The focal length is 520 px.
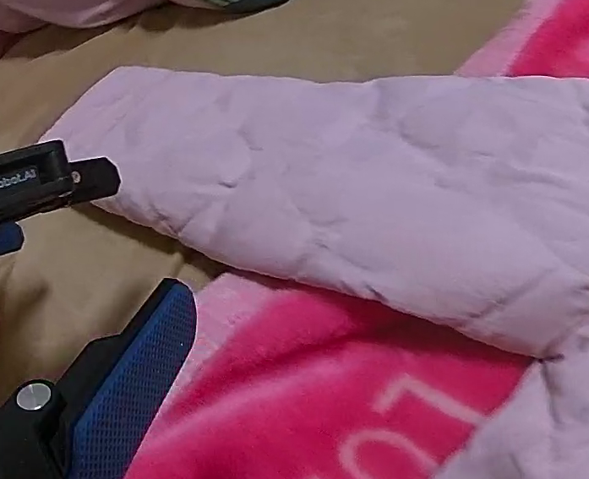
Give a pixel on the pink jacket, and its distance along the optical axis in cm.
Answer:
(579, 231), 21.1 cm

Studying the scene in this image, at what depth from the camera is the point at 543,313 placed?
0.203m

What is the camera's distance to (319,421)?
23.6cm

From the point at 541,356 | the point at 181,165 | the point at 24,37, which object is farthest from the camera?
the point at 24,37

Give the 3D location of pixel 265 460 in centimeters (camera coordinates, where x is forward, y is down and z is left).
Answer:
(22.8, 10.4, 1.7)

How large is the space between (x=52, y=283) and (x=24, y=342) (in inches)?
2.02

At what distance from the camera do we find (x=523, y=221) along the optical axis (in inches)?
8.77

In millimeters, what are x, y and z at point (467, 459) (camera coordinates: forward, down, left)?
(187, 91, -64)

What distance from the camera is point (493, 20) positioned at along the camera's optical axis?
0.409m

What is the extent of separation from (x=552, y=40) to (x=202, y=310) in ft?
1.039

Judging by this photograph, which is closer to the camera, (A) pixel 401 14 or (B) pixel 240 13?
(A) pixel 401 14

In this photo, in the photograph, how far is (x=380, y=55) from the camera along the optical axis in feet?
1.378

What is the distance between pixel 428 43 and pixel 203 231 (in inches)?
10.24

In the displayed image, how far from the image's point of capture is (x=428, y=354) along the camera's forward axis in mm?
246

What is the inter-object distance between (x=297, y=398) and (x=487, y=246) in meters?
0.116

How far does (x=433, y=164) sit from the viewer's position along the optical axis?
10.58 inches

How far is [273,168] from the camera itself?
0.301 m
